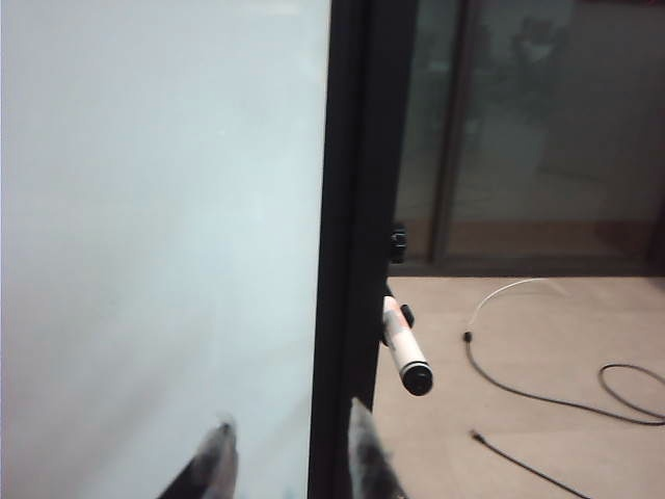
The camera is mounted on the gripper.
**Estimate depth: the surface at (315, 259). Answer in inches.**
10.2 in

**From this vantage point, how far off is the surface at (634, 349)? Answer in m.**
1.728 m

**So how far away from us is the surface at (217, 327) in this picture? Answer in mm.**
269 mm

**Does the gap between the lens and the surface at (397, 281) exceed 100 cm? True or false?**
True

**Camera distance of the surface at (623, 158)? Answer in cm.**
202.8 cm

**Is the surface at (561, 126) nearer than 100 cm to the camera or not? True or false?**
False

